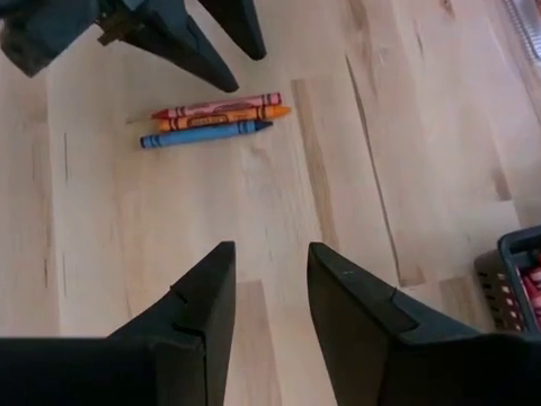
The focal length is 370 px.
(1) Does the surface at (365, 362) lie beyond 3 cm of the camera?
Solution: yes
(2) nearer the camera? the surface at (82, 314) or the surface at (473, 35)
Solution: surface at (82, 314)
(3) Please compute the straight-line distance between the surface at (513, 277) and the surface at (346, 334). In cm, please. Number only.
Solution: 15.5
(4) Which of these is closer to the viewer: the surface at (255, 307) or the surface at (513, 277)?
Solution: surface at (513, 277)
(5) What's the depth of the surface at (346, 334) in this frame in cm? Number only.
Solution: 8.0
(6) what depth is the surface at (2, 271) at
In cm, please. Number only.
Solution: 23.2
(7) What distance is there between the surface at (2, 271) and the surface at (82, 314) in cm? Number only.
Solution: 6.3
